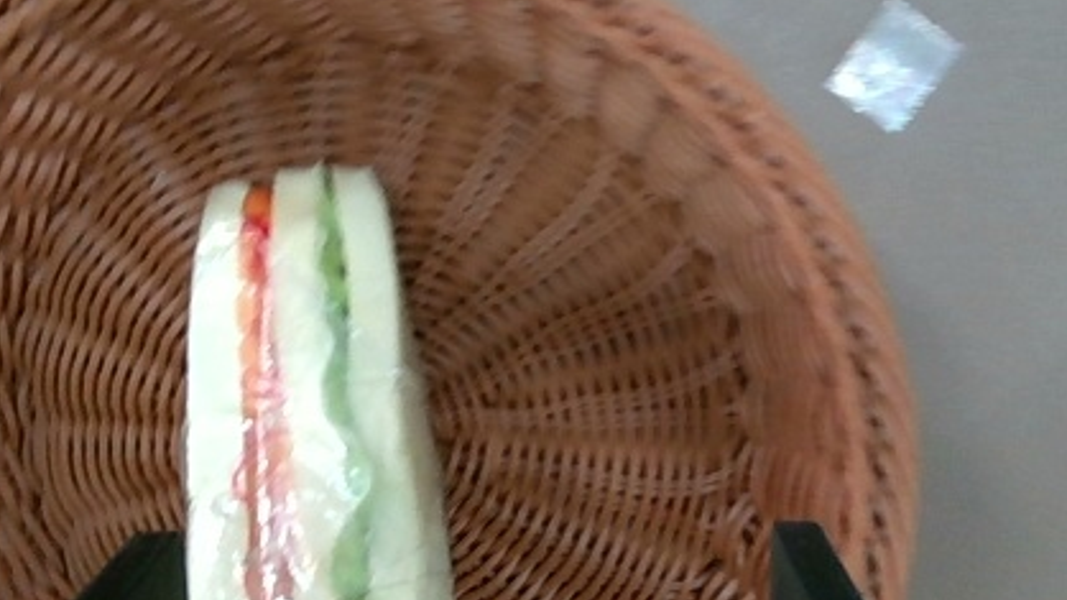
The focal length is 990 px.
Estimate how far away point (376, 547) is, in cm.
20.8
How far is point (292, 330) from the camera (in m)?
0.236
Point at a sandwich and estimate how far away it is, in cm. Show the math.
Pixel: (305, 499)
Opposite edges: (187, 469), (437, 469)
Size in pixels = 437 - 187 = 250 px
Physical size: about 5.6 cm
Depth = focal length * physical size / size in pixels = 990 * 5.6 / 250 = 22.2 cm
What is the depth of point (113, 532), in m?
0.305
